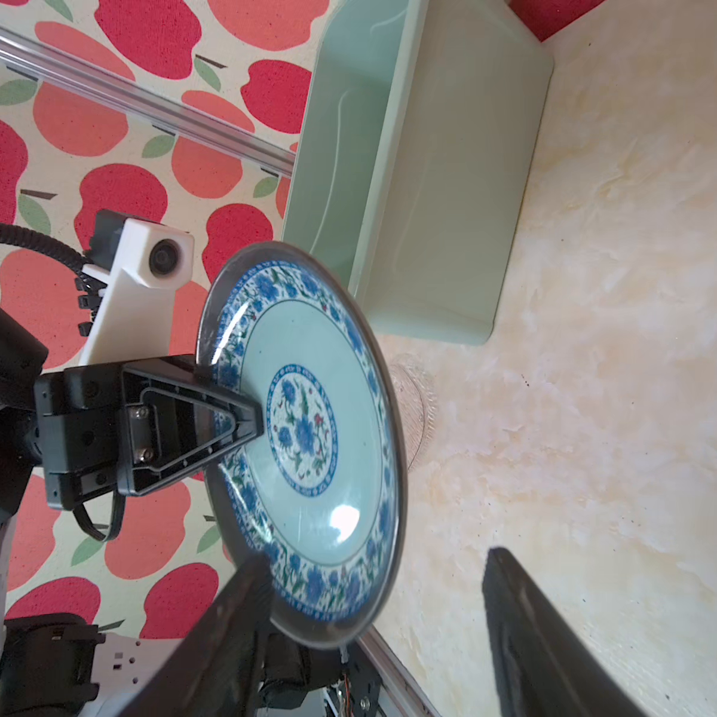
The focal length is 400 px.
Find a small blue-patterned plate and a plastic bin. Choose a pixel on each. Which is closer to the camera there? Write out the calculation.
Small blue-patterned plate: at (308, 491), depth ≈ 17.6 cm
Plastic bin: at (431, 73), depth ≈ 33.9 cm
Compare the depths: 17.6 < 33.9
Answer: small blue-patterned plate
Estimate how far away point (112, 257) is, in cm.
21.8
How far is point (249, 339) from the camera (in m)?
0.197
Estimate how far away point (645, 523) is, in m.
0.295
